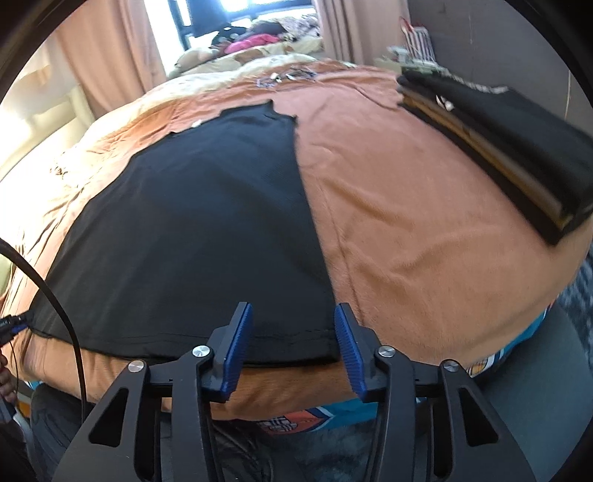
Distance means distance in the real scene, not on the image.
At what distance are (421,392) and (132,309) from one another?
19.8 centimetres

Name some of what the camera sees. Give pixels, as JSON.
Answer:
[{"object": "nightstand", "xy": [415, 65]}]

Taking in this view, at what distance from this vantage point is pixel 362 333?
90mm

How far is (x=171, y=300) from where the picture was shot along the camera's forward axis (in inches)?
5.97

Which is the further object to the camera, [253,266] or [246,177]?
[246,177]

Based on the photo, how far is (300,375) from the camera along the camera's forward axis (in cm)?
12.4

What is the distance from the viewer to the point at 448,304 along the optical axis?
5.20 inches

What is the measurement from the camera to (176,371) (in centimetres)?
6.3

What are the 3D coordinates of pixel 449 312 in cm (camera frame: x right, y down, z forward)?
(10.6, 4.4, 12.9)

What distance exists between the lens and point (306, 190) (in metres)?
0.212

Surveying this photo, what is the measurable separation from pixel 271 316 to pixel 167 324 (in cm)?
7.6

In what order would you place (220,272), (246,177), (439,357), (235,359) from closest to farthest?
(235,359) < (439,357) < (220,272) < (246,177)

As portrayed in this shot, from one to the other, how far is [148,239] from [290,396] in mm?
186

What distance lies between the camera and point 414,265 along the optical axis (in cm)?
15.1

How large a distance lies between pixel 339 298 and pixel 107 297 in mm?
205

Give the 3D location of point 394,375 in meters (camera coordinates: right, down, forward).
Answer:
(0.032, 0.041, 0.062)

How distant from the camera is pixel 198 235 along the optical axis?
184 mm

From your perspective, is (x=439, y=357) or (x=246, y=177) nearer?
(x=439, y=357)
